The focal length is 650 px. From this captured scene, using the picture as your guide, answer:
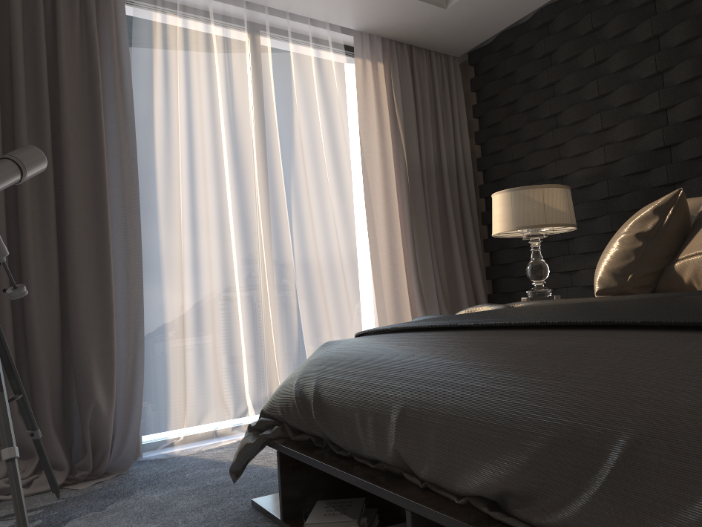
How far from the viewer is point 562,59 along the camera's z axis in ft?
12.9

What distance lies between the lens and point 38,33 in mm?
3177

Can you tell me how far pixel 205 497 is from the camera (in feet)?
8.33

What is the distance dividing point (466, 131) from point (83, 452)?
10.7 ft

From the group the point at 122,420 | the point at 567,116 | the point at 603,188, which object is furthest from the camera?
the point at 567,116

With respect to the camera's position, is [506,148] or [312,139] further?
[506,148]

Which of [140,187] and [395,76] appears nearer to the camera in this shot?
[140,187]

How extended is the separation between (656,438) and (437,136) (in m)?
4.00

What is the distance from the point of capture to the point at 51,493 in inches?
112

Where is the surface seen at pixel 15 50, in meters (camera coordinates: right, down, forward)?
(-1.51, -0.97, 3.10)

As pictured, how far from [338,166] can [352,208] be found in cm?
28

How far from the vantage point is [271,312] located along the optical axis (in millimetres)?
3867

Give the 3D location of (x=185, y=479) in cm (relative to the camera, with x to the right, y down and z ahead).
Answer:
(-69, 91, 285)

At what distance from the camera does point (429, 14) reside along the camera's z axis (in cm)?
412

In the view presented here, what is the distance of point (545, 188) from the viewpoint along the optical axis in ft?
10.9

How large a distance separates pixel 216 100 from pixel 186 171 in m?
0.43

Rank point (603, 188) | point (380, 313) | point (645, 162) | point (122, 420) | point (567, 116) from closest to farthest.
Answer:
point (122, 420), point (645, 162), point (603, 188), point (567, 116), point (380, 313)

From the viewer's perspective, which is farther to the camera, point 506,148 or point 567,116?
point 506,148

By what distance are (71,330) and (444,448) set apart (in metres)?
2.24

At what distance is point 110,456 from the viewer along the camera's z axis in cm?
316

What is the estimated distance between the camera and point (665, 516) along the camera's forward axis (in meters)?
0.85

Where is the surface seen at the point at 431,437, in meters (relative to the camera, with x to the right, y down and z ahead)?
(0.17, 0.37, 1.37)

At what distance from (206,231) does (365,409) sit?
7.21 ft
